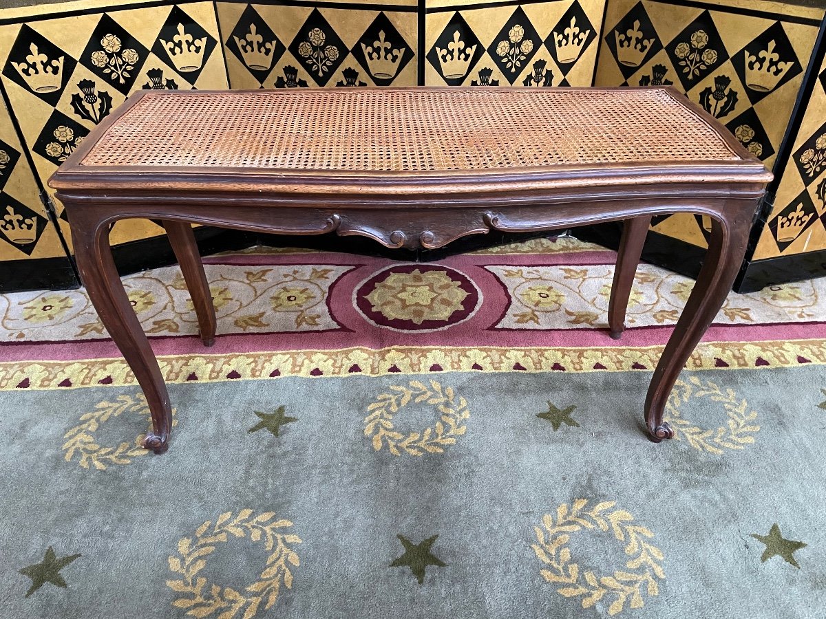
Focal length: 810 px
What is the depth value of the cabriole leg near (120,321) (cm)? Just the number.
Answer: 126
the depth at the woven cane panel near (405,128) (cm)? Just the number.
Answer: 123
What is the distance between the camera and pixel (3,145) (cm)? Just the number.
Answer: 162
